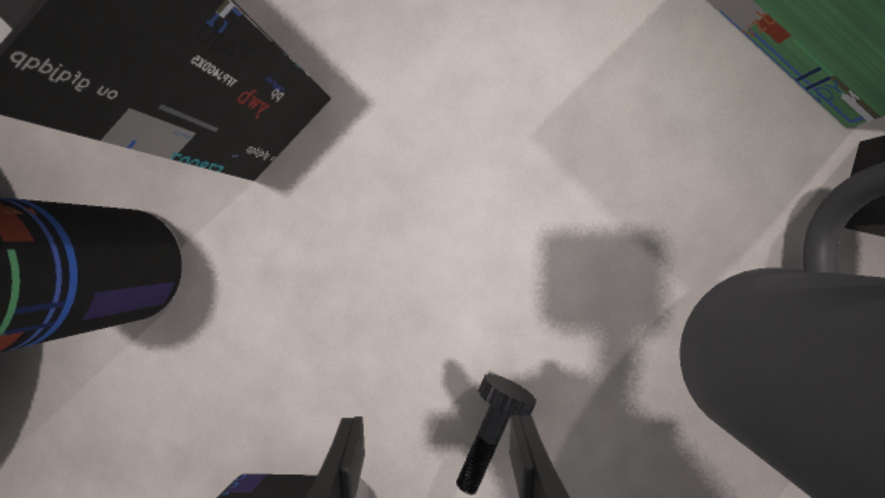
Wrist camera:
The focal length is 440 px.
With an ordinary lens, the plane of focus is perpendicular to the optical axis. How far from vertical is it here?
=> 85 degrees
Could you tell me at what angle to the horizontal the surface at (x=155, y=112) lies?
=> 90 degrees
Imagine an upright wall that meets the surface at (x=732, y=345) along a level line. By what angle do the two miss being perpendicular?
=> 90 degrees
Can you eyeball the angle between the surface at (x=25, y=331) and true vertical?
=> 1 degree
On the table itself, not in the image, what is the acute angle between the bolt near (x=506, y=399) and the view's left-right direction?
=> 67 degrees
